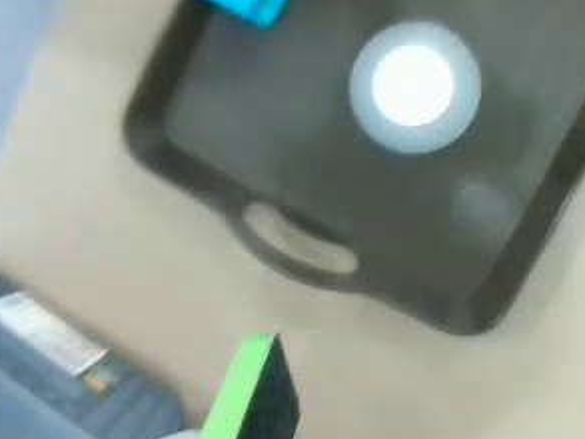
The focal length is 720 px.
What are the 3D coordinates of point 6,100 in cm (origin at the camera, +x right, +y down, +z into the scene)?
(-64.3, -24.5, 152.2)

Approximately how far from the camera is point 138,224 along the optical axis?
0.525m

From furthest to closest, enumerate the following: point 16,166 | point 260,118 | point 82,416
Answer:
point 16,166 > point 260,118 > point 82,416

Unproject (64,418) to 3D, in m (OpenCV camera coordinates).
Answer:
(-0.141, 0.122, 0.421)

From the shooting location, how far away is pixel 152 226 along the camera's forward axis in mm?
523

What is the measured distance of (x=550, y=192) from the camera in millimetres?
451

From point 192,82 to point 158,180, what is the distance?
74 mm

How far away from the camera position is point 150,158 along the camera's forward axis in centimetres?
48.8

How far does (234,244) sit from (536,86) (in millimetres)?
235

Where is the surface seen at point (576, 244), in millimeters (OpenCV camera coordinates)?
(193, 20, 472)

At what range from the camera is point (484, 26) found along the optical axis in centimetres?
45.2

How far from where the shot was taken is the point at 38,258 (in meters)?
0.545

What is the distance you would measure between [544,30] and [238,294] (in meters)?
0.280

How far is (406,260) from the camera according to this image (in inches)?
19.29

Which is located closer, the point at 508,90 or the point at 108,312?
the point at 508,90

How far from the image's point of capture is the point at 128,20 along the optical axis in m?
0.499

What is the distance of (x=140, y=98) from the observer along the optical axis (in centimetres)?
48.1

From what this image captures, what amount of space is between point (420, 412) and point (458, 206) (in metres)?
0.155

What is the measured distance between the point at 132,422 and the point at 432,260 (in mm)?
231

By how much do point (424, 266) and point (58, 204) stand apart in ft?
0.898

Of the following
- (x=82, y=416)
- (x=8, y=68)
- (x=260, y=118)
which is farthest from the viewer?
(x=8, y=68)

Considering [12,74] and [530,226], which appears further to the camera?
[12,74]

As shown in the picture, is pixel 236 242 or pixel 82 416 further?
pixel 236 242
